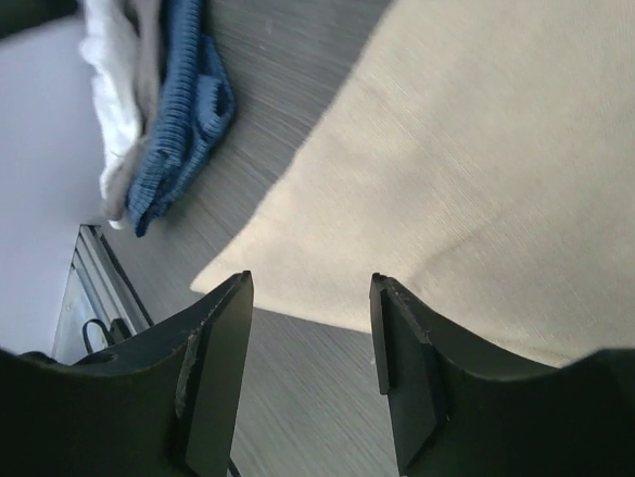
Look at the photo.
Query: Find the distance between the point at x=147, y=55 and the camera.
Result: From the viewpoint of this photo, the point at x=147, y=55 is 38.1 cm away.
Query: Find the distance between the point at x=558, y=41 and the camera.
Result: From the viewpoint of this photo, the point at x=558, y=41 is 19.0 cm away.
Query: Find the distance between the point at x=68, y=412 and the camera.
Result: From the viewpoint of this photo, the point at x=68, y=412 is 4.9 cm away.
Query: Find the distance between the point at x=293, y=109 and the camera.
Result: From the viewpoint of this photo, the point at x=293, y=109 is 32.3 cm away.
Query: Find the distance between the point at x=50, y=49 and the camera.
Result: From the viewpoint of this photo, the point at x=50, y=49 is 52.3 cm away.
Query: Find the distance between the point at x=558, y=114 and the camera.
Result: From the viewpoint of this photo, the point at x=558, y=114 is 18.9 cm away.
